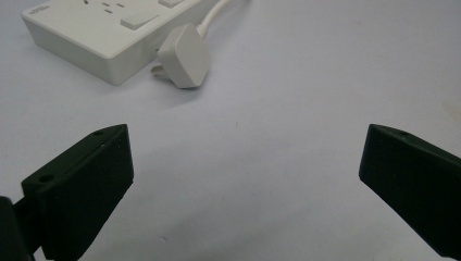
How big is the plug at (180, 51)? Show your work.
Real span ~ 4.2 cm
Edge pixels: (173, 29), (193, 87)
Span in pixels = sqrt((193 - 173)**2 + (87 - 29)**2) = 61 px
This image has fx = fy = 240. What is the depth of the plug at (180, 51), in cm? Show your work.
Distance from the camera = focal length * real span / span in pixels = 240 * 4.2 / 61 = 16.5 cm
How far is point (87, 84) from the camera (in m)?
0.168
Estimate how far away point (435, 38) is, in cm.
27.7
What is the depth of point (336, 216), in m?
0.131
